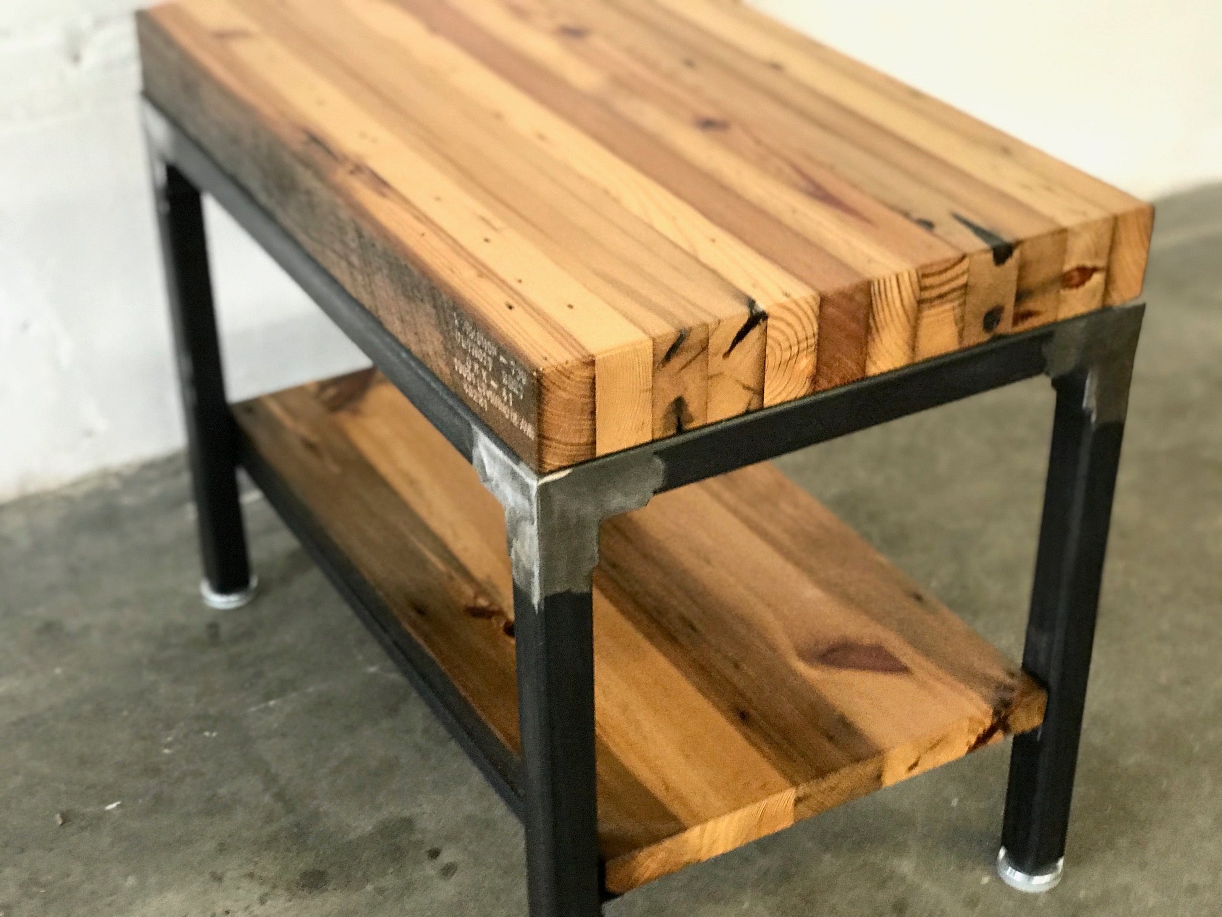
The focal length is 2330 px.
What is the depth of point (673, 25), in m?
2.104
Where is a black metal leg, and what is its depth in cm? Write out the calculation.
Pixel: (1062, 625)
Edge pixels: (1028, 889), (1096, 375)
Size in pixels = √((1096 - 1028)² + (889 - 375)²) = 518 px
True size ≈ 41.6 cm
Distance = focal length × true size / size in pixels = 2330 × 41.6 / 518 = 187.1 cm
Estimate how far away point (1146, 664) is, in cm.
230.4
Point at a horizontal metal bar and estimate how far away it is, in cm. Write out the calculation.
Pixel: (847, 409)
Edge pixels: (594, 460), (1052, 335)
Size in pixels = √((1052 - 594)² + (460 - 335)²) = 475 px
True size ≈ 34.3 cm
Distance = focal length × true size / size in pixels = 2330 × 34.3 / 475 = 168.3 cm
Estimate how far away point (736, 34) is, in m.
2.085
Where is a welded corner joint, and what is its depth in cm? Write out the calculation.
Pixel: (562, 511)
Edge pixels: (506, 530), (662, 477)
Size in pixels = √((662 - 506)² + (530 - 477)²) = 165 px
True size ≈ 11.5 cm
Distance = focal length × true size / size in pixels = 2330 × 11.5 / 165 = 162.4 cm
